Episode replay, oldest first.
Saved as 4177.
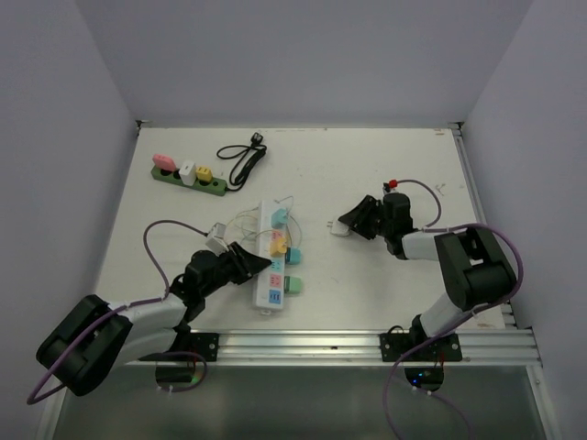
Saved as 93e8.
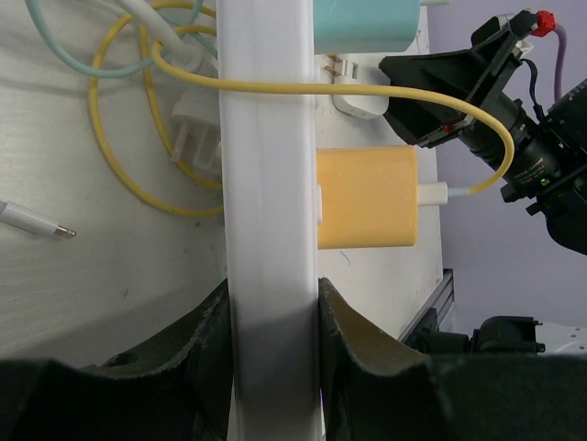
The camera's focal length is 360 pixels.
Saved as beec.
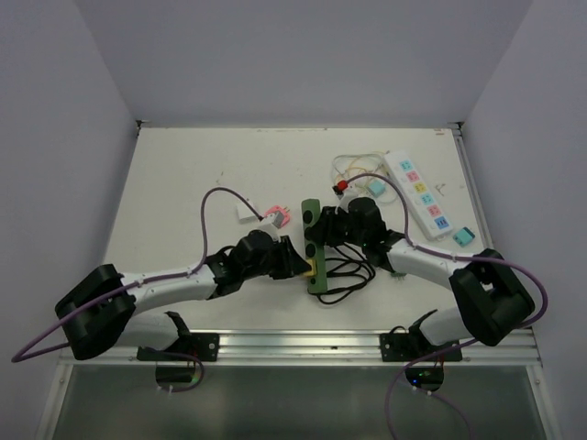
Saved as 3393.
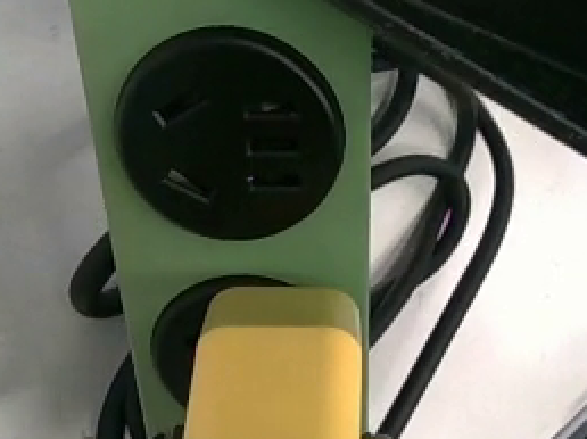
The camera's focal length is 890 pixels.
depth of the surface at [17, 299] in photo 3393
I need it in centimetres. 20.9
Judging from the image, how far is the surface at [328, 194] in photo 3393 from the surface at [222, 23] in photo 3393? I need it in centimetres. 3.2
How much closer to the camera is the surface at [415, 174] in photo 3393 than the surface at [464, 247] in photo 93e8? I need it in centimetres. 44.3
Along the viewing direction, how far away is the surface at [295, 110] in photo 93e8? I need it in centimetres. 11.0
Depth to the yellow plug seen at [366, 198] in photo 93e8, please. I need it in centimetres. 14.2
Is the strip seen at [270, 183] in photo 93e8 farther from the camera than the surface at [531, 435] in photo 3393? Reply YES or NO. NO
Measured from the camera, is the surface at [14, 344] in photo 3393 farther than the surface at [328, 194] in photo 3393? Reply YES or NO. YES
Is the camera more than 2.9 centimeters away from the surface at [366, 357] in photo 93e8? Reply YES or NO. YES
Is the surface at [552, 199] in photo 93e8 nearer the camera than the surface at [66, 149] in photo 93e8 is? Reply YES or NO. NO
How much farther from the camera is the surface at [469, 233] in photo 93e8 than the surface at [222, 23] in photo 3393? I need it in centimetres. 60.2
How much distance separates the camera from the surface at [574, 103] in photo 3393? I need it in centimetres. 12.2
